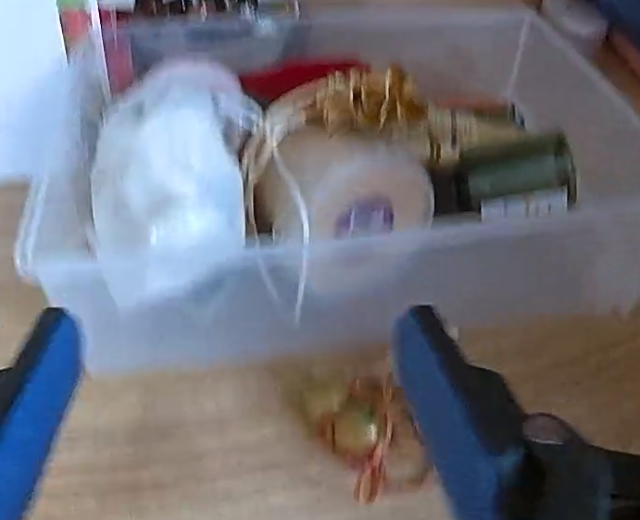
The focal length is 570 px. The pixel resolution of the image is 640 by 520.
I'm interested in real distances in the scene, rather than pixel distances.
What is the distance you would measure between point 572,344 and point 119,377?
0.644 ft

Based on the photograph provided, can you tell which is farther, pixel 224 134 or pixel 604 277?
pixel 604 277

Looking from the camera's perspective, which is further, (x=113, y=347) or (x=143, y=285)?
(x=113, y=347)

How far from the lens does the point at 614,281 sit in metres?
0.235

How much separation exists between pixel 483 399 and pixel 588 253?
146mm

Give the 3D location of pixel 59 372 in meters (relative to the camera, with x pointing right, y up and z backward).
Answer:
(-0.047, -0.022, -0.096)

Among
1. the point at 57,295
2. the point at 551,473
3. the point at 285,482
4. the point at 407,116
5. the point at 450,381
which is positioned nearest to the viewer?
the point at 551,473

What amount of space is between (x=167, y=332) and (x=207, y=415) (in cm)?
3.7

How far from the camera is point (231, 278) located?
17.8 centimetres

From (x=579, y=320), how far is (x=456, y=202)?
0.274 ft

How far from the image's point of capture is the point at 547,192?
0.243 metres

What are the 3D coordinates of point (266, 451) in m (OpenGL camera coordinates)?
(-0.018, -0.071, -0.202)

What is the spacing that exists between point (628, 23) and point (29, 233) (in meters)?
0.457

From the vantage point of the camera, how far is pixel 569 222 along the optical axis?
0.615ft

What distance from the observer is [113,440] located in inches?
7.74

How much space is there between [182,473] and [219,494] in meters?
0.015

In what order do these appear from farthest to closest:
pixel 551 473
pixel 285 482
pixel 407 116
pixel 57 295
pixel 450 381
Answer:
pixel 407 116 → pixel 285 482 → pixel 57 295 → pixel 450 381 → pixel 551 473

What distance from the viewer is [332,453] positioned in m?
0.204

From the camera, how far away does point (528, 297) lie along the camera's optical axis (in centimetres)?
22.7

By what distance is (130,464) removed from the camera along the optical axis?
191mm

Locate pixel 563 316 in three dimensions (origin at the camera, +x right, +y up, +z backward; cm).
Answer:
(11.5, -3.0, -25.1)

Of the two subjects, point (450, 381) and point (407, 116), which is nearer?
point (450, 381)

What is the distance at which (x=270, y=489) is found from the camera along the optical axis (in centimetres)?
19.2
